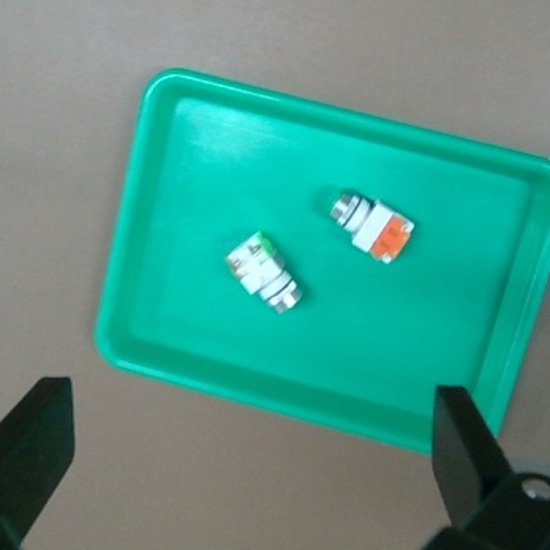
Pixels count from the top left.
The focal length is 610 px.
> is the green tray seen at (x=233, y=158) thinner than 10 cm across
No
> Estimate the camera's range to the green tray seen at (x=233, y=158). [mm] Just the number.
502
